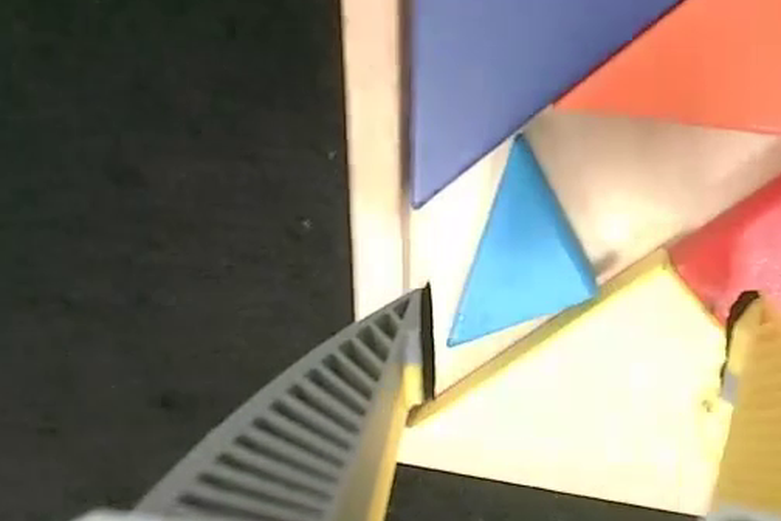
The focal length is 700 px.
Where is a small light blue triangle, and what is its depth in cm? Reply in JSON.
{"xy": [522, 253], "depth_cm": 13.7}
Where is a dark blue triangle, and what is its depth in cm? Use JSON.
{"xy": [515, 45], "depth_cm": 12.4}
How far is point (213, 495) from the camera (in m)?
0.08
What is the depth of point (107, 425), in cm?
18.7
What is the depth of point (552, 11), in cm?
12.1
